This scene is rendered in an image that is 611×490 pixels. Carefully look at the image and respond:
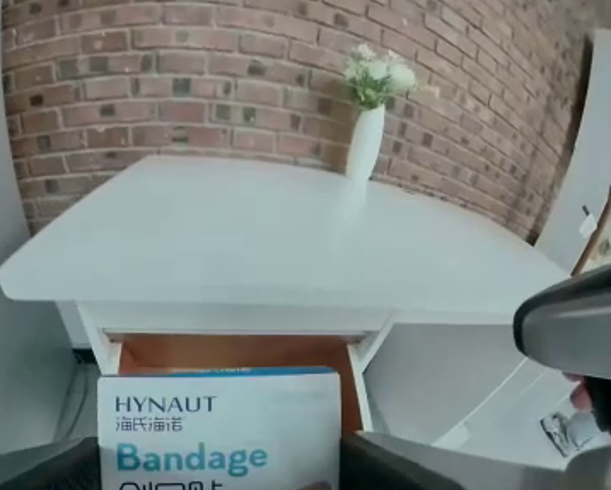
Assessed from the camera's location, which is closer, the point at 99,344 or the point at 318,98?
the point at 99,344

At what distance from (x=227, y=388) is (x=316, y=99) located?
2.494 ft

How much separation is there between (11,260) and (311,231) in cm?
26.5

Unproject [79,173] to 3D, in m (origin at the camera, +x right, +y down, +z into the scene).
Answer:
(-0.568, -0.232, 0.523)

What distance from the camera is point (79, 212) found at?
201mm

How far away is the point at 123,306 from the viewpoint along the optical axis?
17.7cm

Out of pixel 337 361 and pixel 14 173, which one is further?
pixel 14 173

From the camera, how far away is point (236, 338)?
0.857 ft

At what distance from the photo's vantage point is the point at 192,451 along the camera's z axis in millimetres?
63

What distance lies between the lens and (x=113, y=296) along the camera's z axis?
0.117 m

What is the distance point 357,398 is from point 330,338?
8.2cm

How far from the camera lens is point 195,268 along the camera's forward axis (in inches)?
6.17

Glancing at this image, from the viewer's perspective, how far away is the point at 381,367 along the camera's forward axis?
3.253 feet

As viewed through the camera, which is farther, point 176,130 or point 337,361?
point 176,130

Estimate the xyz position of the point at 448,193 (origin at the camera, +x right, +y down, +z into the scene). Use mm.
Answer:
(532, -203, 991)

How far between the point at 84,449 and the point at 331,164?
2.686ft

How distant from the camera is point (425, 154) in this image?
88.8 cm

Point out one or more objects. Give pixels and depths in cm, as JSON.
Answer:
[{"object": "bandage packet", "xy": [214, 465], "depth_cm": 6.4}]
